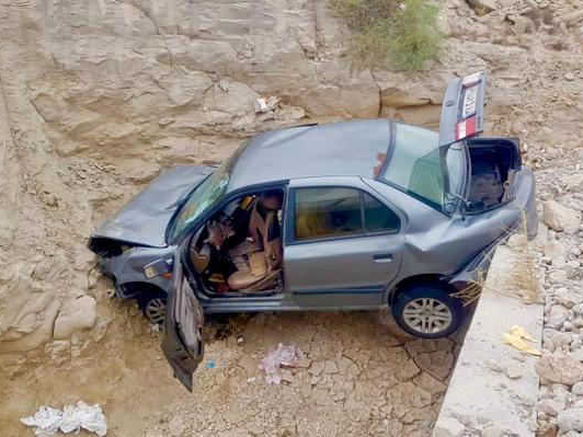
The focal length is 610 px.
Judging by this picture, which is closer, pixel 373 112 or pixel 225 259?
pixel 225 259

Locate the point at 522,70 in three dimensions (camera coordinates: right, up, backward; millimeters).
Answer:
(2624, 1683, -6798)

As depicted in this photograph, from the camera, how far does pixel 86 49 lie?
624cm

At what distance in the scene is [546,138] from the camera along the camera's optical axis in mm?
6486

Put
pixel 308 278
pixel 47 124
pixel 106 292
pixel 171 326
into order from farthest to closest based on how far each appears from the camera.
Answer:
pixel 47 124 > pixel 106 292 > pixel 308 278 > pixel 171 326

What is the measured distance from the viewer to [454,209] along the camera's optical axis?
416 cm

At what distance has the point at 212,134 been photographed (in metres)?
6.56

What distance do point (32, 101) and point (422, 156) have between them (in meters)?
3.90

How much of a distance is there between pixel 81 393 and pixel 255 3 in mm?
4229

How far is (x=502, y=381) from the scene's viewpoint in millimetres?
3098

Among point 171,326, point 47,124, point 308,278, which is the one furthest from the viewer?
point 47,124

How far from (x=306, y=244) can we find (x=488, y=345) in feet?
4.93

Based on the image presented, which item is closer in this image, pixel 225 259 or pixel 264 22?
pixel 225 259

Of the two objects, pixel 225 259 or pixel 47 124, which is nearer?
pixel 225 259

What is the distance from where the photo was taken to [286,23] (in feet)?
21.6

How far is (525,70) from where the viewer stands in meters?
6.81

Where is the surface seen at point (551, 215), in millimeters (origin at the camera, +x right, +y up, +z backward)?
(1928, 24, -4418)

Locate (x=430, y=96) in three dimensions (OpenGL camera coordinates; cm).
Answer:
(152, 133, -660)

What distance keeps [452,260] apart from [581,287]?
0.83 metres

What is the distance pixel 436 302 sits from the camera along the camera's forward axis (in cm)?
428

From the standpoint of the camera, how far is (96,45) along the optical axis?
6268 mm

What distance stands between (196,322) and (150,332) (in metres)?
1.11

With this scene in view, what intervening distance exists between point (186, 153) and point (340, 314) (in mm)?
2538
